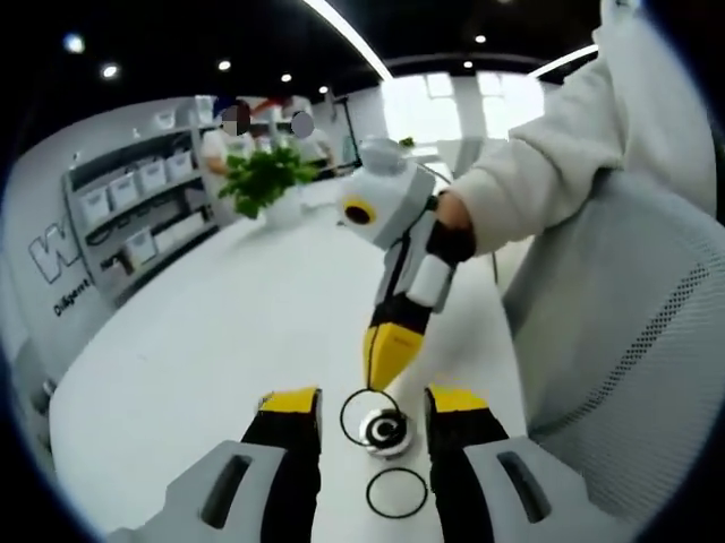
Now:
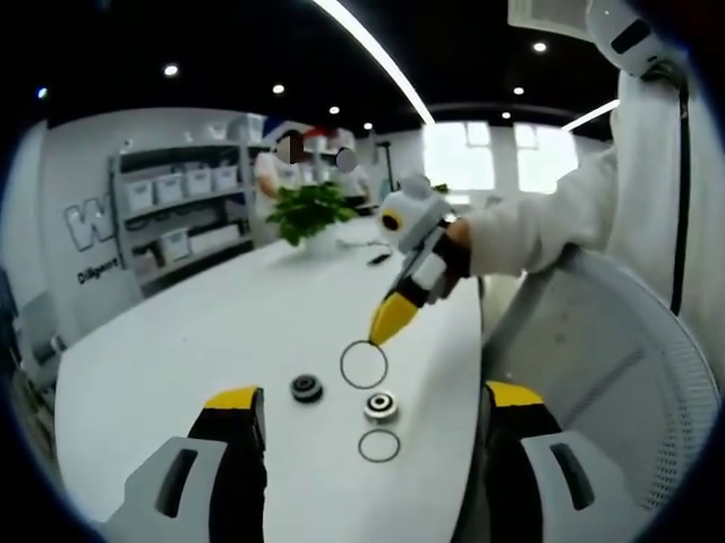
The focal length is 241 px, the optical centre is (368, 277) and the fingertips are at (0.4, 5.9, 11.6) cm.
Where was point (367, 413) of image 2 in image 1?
[369, 449]
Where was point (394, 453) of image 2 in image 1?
[420, 503]
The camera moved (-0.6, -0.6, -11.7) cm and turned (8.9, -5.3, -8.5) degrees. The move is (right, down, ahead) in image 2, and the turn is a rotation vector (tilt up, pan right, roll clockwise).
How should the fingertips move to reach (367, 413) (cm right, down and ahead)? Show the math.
In image 1: (369, 449)
Lens distortion: too large to triangulate
Depth: about 24.0 cm
Right of the camera: about -0.1 cm
Down from the camera: about 15.3 cm
Offset = (right, down, depth) - fingertips = (-0.1, 15.3, 24.0) - (0.4, 5.9, 11.6) = (-0.5, 9.4, 12.4) cm
Between the fingers? no
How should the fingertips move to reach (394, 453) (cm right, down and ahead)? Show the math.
In image 1: (420, 503)
Lens distortion: too large to triangulate
Depth: about 20.0 cm
Right of the camera: about 2.7 cm
Down from the camera: about 18.2 cm
Offset = (right, down, depth) - fingertips = (2.7, 18.2, 20.0) - (0.4, 5.9, 11.6) = (2.3, 12.3, 8.4) cm
Between the fingers? no
